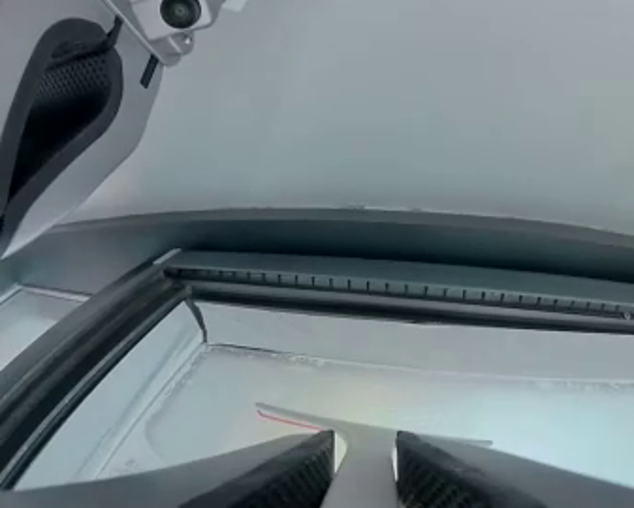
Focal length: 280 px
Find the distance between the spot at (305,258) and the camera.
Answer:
About 248 mm from the camera.
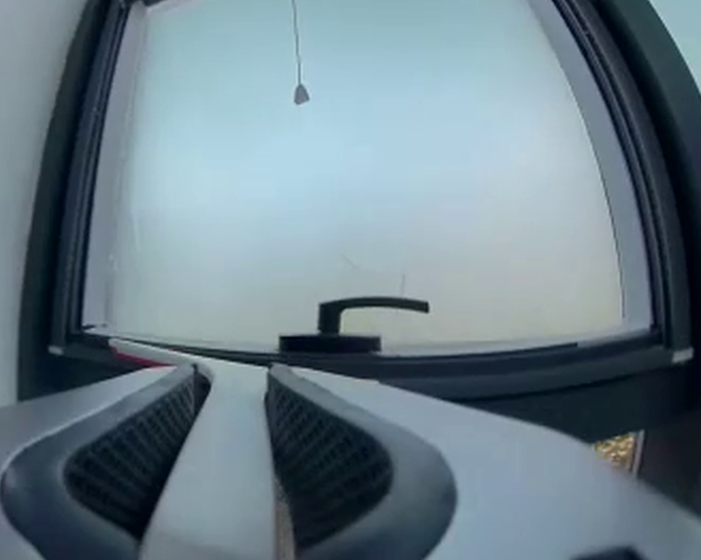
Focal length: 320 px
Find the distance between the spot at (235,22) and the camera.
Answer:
About 454 mm from the camera.
